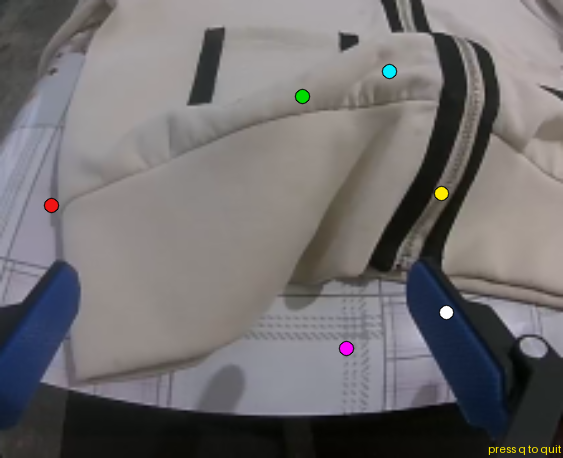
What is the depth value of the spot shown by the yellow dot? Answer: It's about 19.4 cm away.
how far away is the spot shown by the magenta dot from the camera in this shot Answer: I'd estimate 19.2 cm.
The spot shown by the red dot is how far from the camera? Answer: That's 20.8 cm.
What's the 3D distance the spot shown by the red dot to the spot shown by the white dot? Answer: Around 20.8 cm.
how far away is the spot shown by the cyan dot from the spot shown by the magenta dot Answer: Roughly 13.7 cm in a straight line.
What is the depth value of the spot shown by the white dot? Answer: About 9.2 cm.
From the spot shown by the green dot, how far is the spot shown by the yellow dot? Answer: Somewhere around 8.4 cm.
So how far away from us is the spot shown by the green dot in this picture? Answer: The camera is 17.9 cm from the spot shown by the green dot.
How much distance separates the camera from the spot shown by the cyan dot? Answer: The camera is 18.9 cm from the spot shown by the cyan dot.
